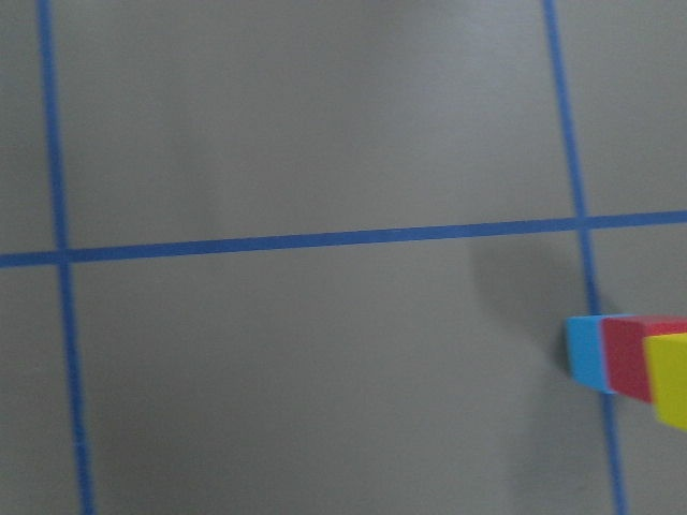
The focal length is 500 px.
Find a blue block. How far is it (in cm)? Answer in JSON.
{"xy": [585, 340], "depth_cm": 37.9}
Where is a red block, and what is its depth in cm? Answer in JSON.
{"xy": [624, 333], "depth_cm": 35.0}
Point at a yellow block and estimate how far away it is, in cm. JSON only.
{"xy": [667, 349], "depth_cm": 30.9}
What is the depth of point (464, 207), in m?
0.386
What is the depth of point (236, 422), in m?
0.373
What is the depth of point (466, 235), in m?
0.385
